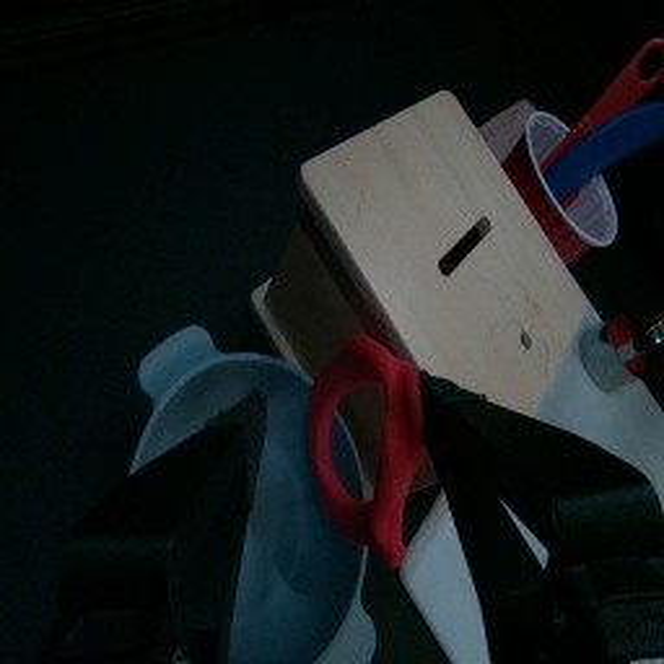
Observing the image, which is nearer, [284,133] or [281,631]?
[281,631]

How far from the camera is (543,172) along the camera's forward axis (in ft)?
1.111

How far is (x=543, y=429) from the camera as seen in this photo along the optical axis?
95 mm

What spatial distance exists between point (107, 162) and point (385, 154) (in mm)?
191

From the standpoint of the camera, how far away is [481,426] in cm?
10.1

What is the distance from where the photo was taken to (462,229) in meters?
0.235

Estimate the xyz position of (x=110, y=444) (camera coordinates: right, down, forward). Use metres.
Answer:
(-0.124, 0.045, 0.223)

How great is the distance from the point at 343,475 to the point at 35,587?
0.156 metres

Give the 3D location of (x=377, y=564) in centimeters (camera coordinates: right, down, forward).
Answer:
(2.8, 11.1, 26.4)

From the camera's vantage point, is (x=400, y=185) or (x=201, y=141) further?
(x=201, y=141)

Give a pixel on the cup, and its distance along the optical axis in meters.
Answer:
(592, 216), 0.333 meters

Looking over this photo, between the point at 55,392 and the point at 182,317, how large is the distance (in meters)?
0.077

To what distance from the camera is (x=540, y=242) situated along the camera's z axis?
0.867ft

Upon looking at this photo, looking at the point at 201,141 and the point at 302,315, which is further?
the point at 201,141

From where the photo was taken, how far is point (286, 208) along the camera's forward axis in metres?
0.327

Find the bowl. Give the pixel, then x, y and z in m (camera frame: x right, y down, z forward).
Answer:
[294, 520], at (-0.024, 0.081, 0.239)

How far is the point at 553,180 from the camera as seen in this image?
1.081ft

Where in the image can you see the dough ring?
(359, 455)

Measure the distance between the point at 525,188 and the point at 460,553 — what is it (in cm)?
20.6

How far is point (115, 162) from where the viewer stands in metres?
0.278
